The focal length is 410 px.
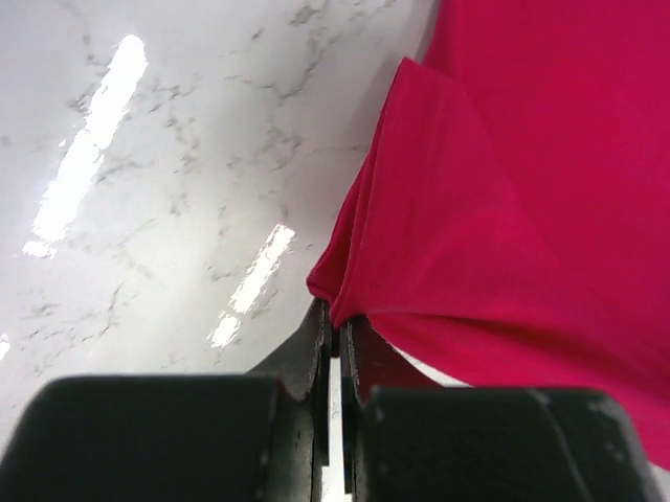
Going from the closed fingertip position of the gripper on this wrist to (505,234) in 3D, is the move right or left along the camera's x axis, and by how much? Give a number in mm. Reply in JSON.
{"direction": "right", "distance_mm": 87}

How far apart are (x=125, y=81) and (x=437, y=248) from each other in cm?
15.2

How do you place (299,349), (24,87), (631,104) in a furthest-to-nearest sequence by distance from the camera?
(631,104) → (24,87) → (299,349)

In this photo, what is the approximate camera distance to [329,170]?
20.5 cm

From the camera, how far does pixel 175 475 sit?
29 millimetres

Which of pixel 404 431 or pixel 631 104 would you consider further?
pixel 631 104

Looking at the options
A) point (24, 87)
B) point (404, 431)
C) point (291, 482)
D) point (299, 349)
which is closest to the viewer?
point (404, 431)

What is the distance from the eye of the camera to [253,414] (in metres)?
0.033

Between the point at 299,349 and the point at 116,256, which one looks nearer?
the point at 299,349

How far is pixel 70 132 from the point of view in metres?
0.165

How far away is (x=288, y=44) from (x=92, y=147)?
9.4 centimetres

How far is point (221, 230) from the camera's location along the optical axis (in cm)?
20.0

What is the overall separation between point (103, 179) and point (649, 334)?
31.8 cm

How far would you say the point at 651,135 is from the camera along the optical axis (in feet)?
0.750

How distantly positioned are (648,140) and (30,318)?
1.095ft

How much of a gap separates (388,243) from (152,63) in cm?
12.2

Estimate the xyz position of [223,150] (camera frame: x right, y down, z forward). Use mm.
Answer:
(-53, -47, 186)

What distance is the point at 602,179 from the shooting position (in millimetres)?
230

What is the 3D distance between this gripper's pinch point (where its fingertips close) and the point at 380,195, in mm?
53

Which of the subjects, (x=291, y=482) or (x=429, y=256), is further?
(x=429, y=256)

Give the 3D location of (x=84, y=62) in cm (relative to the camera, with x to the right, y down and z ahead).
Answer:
(-10.0, -7.4, 15.7)

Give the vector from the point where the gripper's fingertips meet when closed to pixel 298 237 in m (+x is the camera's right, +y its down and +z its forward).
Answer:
(-0.020, -0.026, 0.065)

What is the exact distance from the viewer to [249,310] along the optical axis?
0.729 ft

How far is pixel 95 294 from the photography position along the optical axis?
0.634 ft

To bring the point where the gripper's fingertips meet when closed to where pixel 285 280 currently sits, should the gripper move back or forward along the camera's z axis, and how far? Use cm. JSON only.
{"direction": "forward", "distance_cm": 7.2}

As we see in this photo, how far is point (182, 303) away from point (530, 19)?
22.4cm

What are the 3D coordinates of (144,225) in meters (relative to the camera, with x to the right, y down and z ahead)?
(-0.090, -0.013, 0.188)
